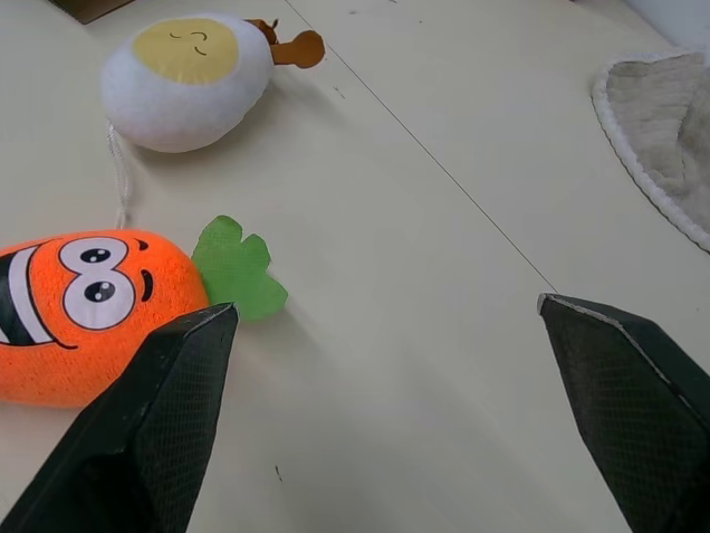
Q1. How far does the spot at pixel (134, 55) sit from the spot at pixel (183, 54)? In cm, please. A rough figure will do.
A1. 2 cm

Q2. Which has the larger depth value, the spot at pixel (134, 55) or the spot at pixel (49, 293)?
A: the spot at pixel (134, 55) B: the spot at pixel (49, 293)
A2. A

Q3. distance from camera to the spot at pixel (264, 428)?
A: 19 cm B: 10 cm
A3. A

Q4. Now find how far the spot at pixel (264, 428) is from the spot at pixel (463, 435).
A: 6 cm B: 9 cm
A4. B

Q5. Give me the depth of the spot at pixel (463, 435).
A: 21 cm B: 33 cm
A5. A

